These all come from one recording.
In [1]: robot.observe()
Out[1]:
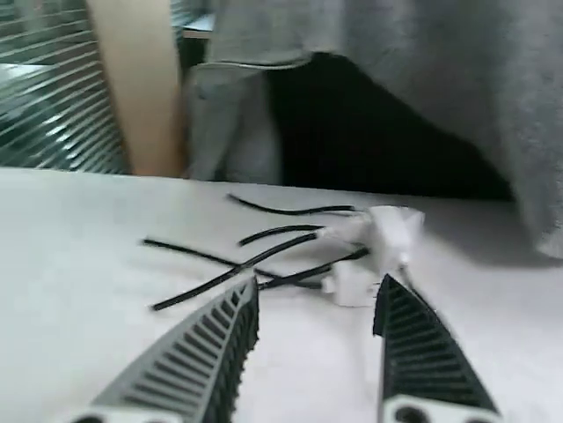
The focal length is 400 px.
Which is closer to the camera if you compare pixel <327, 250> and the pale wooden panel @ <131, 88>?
Pixel <327, 250>.

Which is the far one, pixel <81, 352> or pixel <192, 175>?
Pixel <192, 175>.

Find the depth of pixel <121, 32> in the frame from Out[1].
Approx. 0.959 metres.

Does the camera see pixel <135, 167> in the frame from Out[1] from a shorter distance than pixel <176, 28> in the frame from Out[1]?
Yes.

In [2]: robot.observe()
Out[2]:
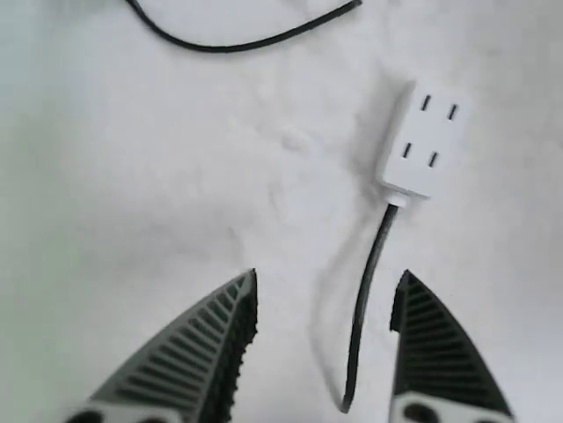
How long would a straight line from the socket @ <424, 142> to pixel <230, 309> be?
Approx. 0.132 metres.

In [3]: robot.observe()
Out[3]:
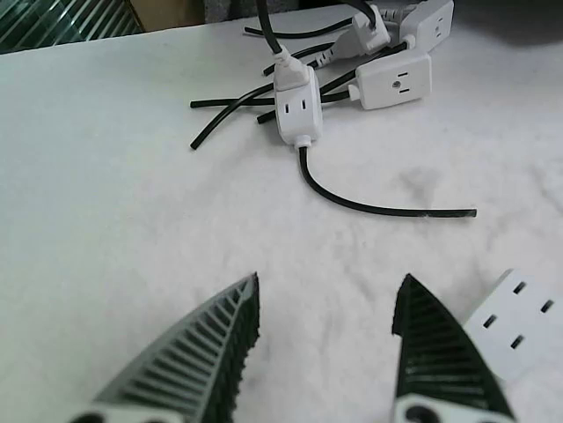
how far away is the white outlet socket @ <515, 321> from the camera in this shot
Approx. 0.175 metres.

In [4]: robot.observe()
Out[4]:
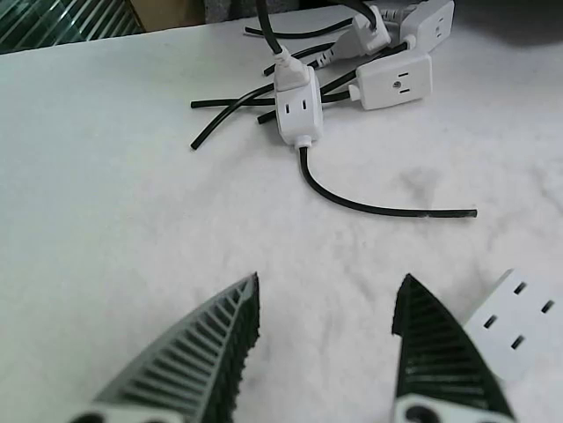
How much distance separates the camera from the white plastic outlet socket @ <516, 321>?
Approx. 0.177 metres.

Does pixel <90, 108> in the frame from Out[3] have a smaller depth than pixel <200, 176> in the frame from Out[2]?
No.

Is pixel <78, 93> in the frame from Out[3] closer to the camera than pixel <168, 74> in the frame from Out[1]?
Yes.

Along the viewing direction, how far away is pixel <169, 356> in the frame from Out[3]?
Approx. 0.090 metres.

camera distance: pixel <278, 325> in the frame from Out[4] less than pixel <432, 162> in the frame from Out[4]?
Yes.

